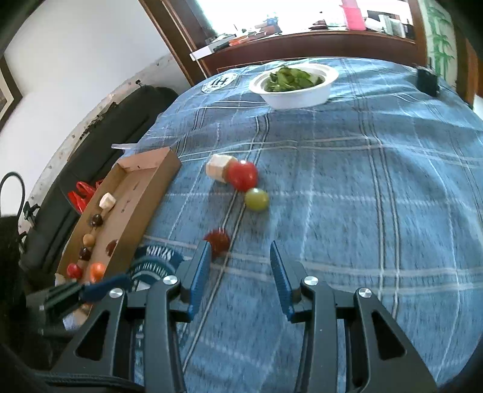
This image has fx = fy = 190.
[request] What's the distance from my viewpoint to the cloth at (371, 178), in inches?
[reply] about 5.9 in
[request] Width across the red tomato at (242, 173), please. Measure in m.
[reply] about 0.033 m
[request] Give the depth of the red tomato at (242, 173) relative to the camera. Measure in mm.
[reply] about 188 mm
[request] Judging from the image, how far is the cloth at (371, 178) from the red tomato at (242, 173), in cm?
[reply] about 13.4 cm
